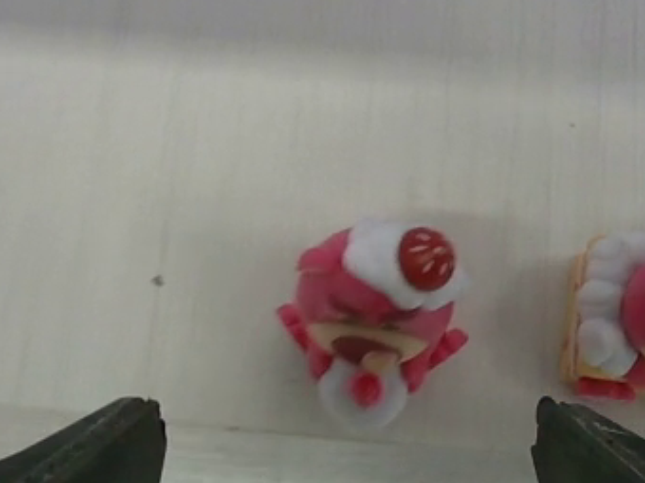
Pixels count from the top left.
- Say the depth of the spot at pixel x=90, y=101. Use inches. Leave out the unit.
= 9.1
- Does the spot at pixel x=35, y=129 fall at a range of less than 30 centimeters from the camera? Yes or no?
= Yes
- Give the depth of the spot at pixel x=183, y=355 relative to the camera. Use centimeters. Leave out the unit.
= 21.0
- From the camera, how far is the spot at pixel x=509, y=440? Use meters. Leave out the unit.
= 0.200
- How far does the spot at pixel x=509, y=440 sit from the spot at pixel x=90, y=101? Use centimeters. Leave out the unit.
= 15.9
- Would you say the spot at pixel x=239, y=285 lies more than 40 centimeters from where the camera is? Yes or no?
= No
